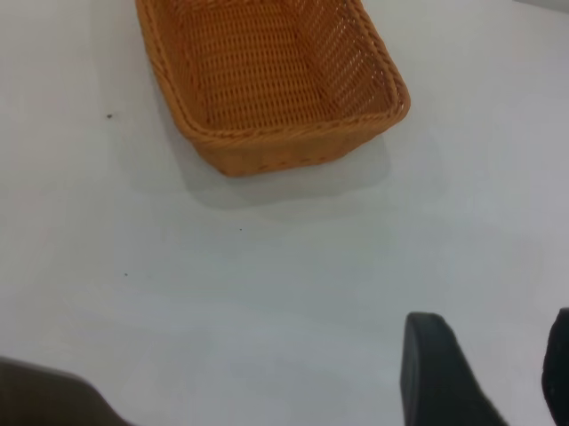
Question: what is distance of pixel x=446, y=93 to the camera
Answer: Maybe 57.7 centimeters.

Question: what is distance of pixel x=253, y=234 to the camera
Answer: Maybe 47.1 centimeters.

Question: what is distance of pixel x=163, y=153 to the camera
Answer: Maybe 50.1 centimeters.

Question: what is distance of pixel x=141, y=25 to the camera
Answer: Maybe 46.3 centimeters.

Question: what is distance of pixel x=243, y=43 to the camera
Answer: Maybe 57.2 centimeters.

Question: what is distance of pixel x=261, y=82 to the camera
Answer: Maybe 54.8 centimeters.

